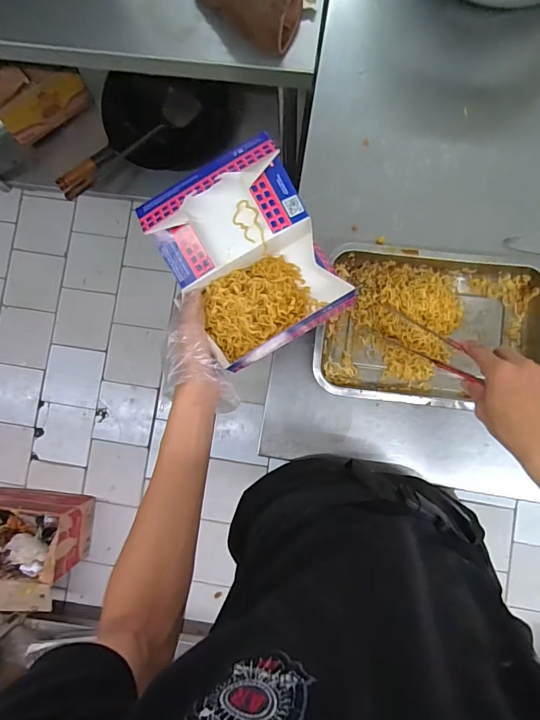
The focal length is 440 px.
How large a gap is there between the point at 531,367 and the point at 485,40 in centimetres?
57.9

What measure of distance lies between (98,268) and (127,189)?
0.297 meters

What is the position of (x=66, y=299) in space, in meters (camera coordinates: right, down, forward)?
(-0.739, -0.219, 1.585)

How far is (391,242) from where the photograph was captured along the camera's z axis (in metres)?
0.659

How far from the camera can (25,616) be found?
1.343 metres

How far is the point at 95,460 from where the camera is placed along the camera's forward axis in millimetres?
1558

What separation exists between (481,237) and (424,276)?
116 mm

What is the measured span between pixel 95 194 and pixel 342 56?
103.8cm

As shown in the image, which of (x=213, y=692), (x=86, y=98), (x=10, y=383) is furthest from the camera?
(x=10, y=383)

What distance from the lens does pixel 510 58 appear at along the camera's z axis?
0.686 m

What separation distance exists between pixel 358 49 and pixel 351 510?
0.693 meters

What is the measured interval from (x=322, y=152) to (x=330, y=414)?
1.322 ft

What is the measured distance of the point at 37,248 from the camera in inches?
63.33

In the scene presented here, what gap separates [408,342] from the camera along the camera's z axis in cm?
61.4

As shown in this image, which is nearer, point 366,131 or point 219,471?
point 366,131

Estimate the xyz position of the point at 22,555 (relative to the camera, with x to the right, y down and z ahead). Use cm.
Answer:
(-76.3, 60.4, 134.4)

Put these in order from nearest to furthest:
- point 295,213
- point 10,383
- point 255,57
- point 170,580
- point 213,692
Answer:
point 213,692
point 170,580
point 295,213
point 255,57
point 10,383

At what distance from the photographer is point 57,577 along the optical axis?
1.333 m

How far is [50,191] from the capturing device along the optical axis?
158.1 centimetres

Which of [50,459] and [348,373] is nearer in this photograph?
[348,373]

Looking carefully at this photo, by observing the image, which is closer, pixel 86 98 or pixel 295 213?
pixel 295 213

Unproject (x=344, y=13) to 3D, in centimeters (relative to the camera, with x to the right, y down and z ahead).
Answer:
(11.8, -55.0, 69.1)

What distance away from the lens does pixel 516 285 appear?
2.061 feet
